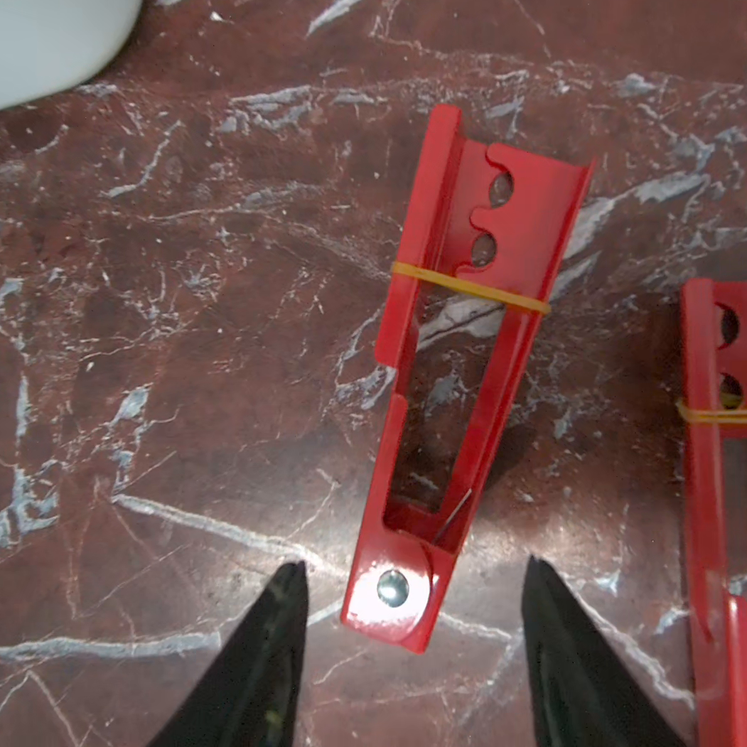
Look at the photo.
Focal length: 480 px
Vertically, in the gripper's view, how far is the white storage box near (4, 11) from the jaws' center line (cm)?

Up: 9.8 cm

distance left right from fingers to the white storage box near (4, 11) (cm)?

Left: 10.5 cm

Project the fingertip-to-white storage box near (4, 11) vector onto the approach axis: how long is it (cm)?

Approximately 7.8 cm

